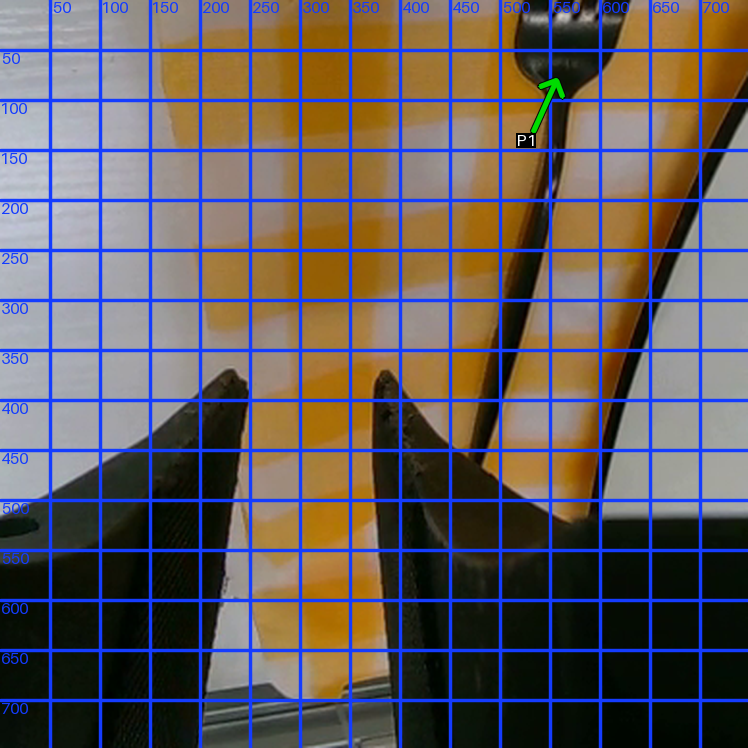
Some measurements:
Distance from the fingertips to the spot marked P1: 10.1 cm.
